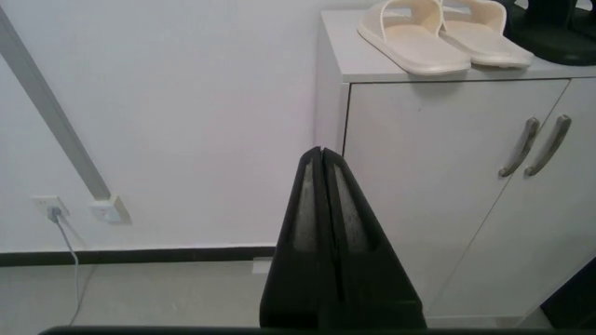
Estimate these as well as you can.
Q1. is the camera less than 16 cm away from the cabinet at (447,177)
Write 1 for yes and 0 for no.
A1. 0

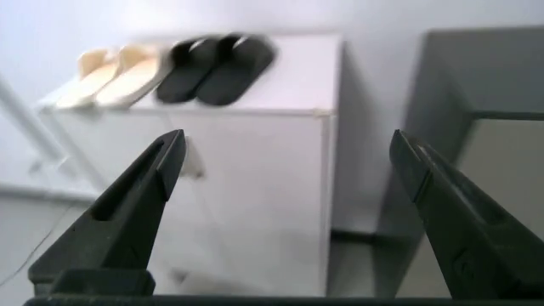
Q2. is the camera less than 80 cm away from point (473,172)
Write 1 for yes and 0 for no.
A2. 1

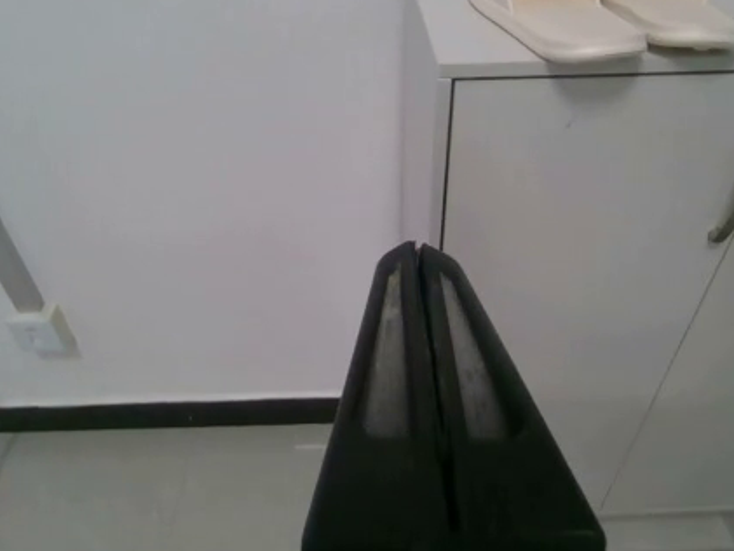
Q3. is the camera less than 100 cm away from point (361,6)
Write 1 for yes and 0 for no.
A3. 1

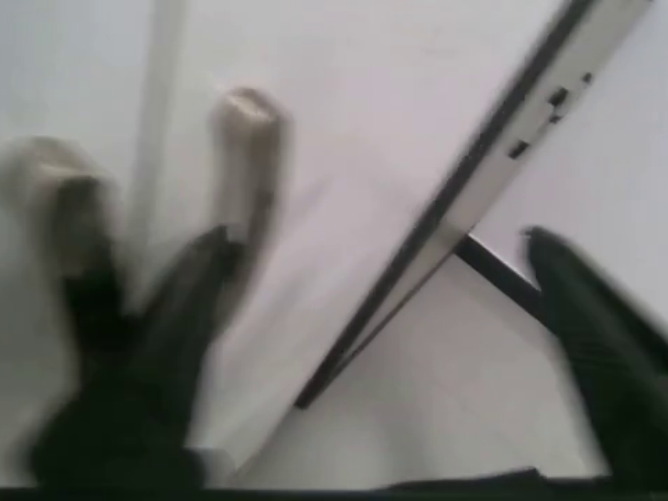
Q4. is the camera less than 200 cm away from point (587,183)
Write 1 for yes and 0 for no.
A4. 1

